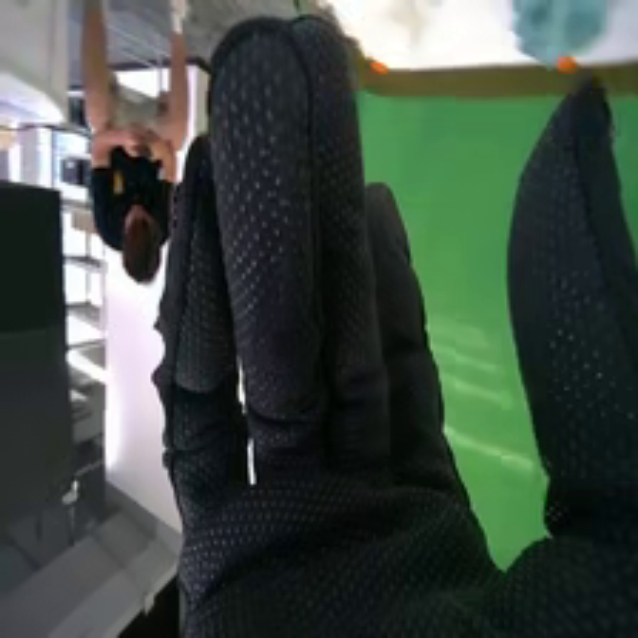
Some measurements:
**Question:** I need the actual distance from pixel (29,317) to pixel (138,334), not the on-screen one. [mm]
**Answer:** roughly 2759 mm

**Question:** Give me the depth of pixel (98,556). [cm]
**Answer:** roughly 287.3 cm

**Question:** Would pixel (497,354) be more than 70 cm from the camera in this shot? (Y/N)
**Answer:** Y

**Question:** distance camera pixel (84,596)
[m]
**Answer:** roughly 2.588 m

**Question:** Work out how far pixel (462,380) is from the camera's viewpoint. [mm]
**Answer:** roughly 1104 mm

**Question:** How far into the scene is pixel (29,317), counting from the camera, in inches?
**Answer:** roughly 24.9 in

